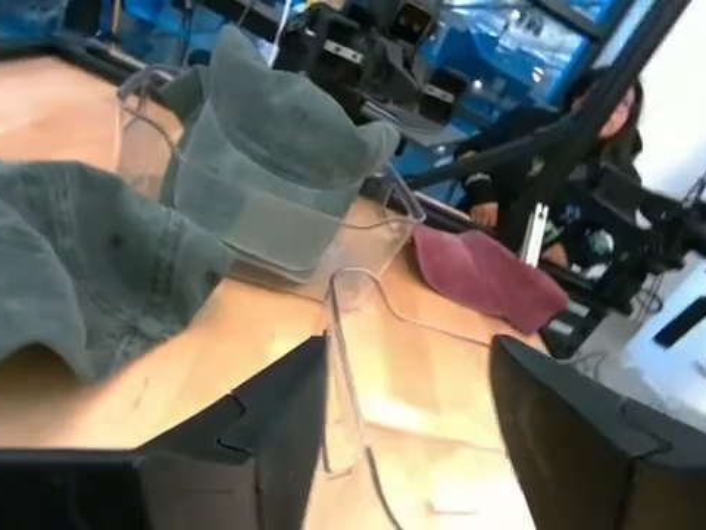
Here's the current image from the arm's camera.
Tell me the depth offset from the point at (193, 355) to the point at (419, 337). (Unit: millimetres) Digits only.
154
The point at (643, 256): more than 1000 millimetres from the lens or not? Reply YES or NO.
NO
Roughly how much farther back than the point at (572, 435) is the point at (152, 90)? (Unit: millimetres) Digits only.
366
Going by depth from the camera, is the point at (540, 449) the nearer one relative to the point at (414, 127)? Reply YES or NO.
YES
